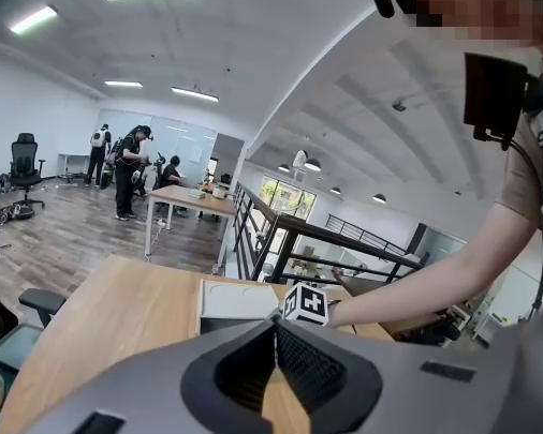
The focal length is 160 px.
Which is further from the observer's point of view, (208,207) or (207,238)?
(207,238)

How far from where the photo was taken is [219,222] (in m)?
3.796

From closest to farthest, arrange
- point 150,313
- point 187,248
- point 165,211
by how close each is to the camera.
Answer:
point 150,313
point 187,248
point 165,211

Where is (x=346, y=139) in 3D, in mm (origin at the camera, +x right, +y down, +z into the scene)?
(2157, -2315, 4366)

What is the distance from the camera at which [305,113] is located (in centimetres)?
390.3

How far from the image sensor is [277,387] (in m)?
0.250

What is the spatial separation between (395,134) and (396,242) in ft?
12.407

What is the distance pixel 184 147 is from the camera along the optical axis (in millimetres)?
4294

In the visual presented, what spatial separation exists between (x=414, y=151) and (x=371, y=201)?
2.873 meters

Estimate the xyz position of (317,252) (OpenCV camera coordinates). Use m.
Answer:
(2.364, 1.807, 8.028)

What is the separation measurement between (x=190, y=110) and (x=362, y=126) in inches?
180.67

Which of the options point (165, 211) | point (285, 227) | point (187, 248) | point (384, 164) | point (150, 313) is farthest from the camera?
point (384, 164)

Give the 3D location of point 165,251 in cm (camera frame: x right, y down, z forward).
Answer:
(-137.8, 41.6, 186.0)

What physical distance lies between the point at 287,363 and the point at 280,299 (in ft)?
1.924

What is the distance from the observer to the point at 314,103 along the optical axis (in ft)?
11.201

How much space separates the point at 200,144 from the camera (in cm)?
443.3

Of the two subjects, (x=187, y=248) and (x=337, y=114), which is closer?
(x=187, y=248)

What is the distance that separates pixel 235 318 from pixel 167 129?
17.913 ft

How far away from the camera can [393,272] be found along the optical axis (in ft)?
4.869

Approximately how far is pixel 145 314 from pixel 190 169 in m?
4.923

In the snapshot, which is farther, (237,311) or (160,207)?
(160,207)

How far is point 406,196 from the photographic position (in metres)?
4.843

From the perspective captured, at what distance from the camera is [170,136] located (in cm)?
408.8
